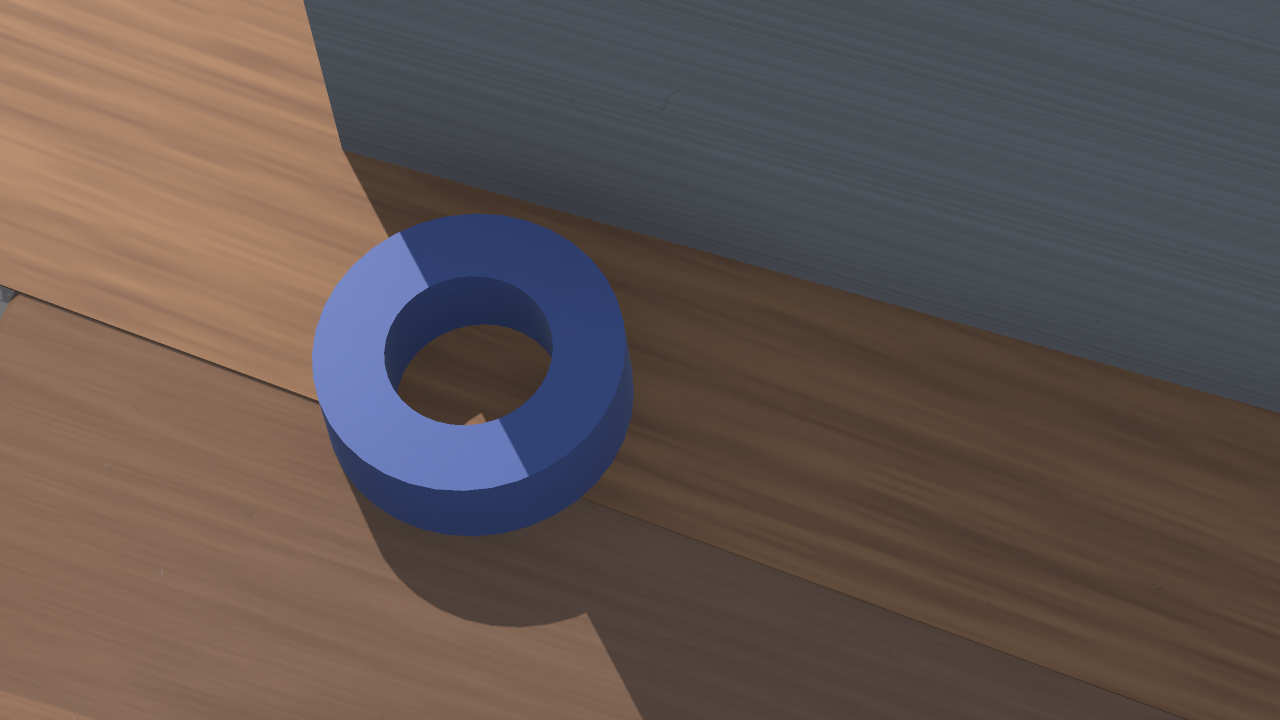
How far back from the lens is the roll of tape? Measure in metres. 0.960
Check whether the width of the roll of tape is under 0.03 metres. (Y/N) N
